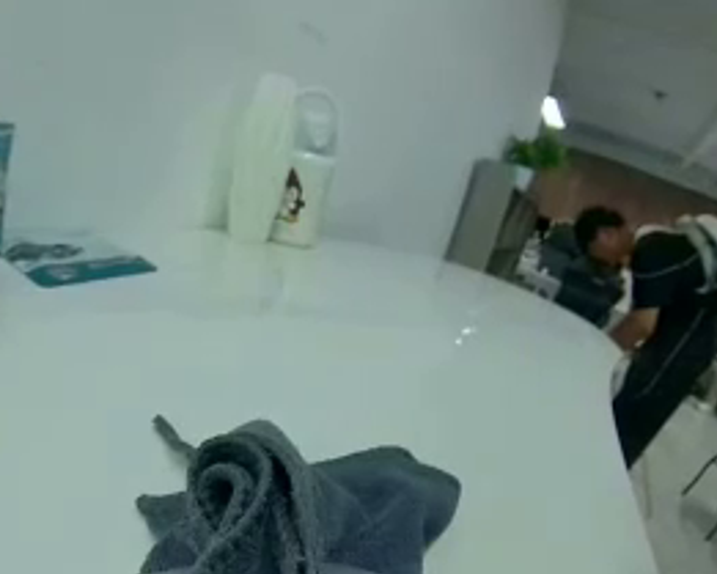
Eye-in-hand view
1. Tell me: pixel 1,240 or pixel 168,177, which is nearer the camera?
pixel 1,240
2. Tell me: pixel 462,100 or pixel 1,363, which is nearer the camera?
pixel 1,363
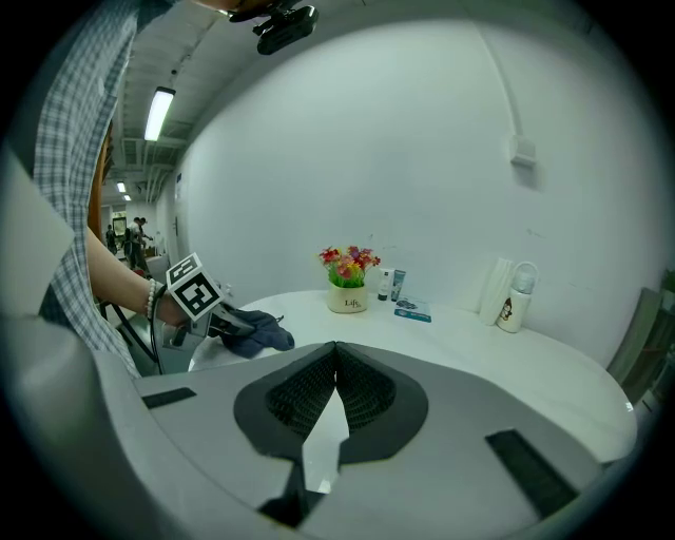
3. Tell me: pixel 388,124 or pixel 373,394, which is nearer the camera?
pixel 373,394
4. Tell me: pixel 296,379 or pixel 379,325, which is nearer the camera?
pixel 296,379
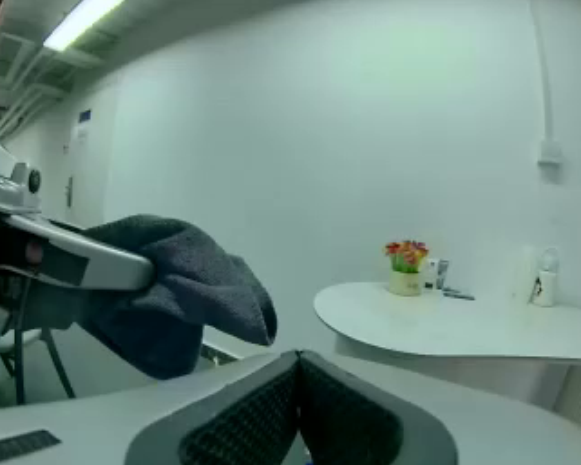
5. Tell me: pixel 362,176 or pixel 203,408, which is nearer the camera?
pixel 203,408
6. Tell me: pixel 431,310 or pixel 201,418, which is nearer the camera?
pixel 201,418
